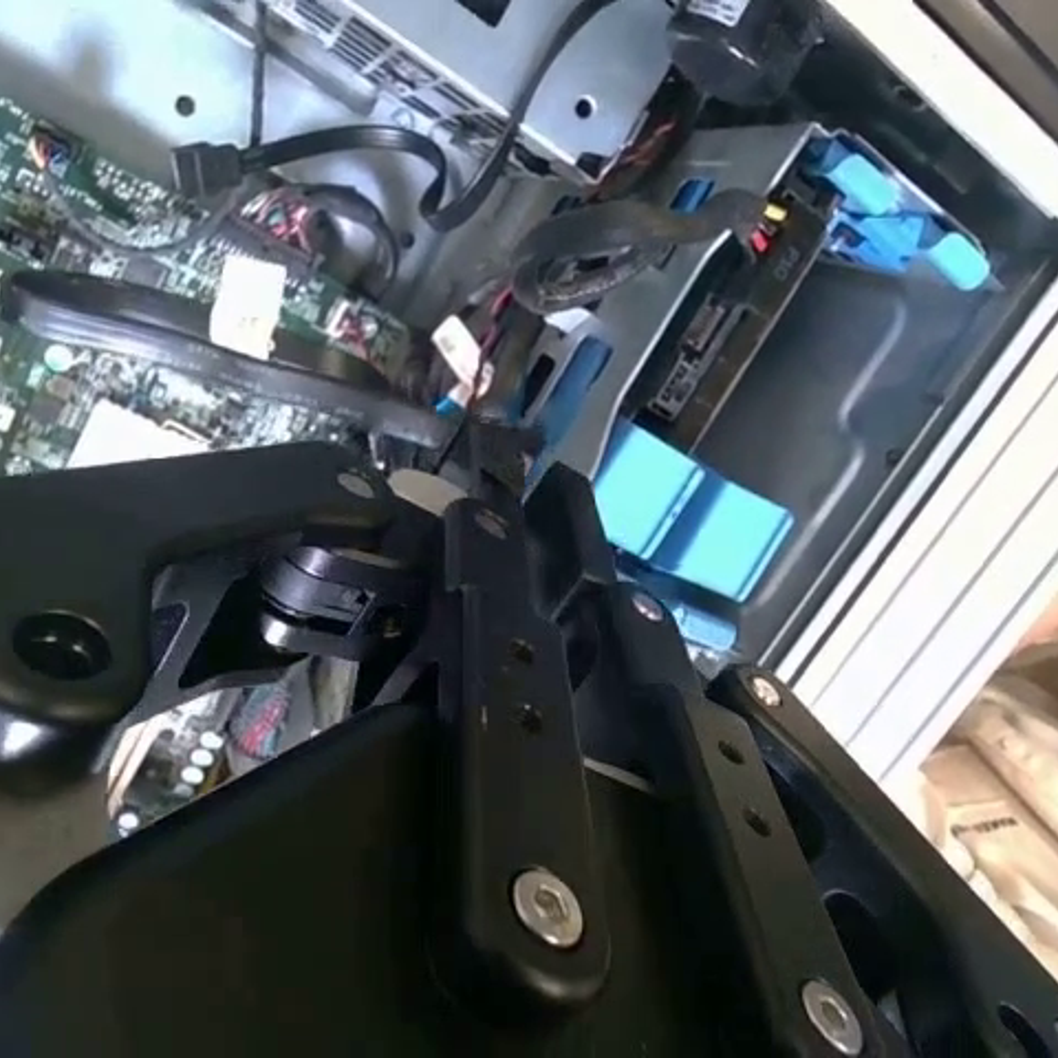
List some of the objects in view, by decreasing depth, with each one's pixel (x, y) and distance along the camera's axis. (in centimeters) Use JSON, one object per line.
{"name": "blue plastic latch", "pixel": [591, 355], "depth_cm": 22.5}
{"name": "blue plastic latch", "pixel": [884, 243], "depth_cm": 21.8}
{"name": "blue plastic latch", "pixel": [697, 627], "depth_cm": 21.4}
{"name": "blue plastic latch", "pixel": [691, 195], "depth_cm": 21.4}
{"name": "blue plastic latch", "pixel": [655, 503], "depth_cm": 20.3}
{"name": "blue plastic latch", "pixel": [957, 258], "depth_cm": 19.3}
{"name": "blue plastic latch", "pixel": [865, 188], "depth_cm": 18.2}

